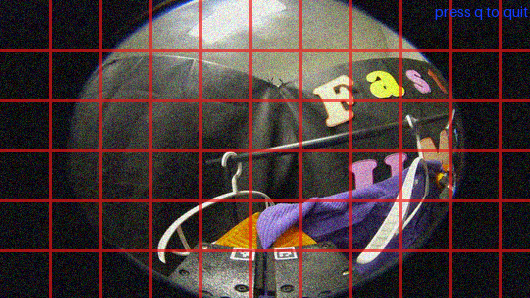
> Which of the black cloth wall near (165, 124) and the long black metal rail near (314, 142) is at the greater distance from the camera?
The black cloth wall
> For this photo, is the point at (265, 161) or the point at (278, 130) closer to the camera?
The point at (265, 161)
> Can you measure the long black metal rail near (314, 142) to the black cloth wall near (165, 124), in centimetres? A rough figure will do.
45 cm
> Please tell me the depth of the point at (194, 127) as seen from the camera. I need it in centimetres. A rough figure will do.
43 cm
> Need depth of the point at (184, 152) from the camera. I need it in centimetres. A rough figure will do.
38 cm
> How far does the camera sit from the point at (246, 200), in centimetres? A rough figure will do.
49 cm
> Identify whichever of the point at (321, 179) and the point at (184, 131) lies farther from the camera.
The point at (321, 179)
